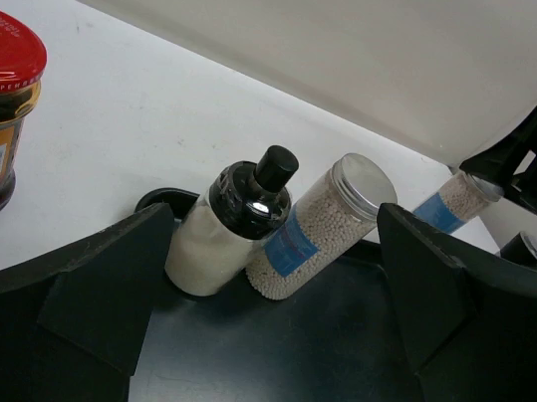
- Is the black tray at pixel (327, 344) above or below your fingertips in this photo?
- Below
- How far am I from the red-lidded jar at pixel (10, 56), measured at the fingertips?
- Approximately 16.2 centimeters
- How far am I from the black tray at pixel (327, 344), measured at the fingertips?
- Approximately 26.6 centimeters
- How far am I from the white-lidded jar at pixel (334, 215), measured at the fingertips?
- Approximately 15.1 centimeters
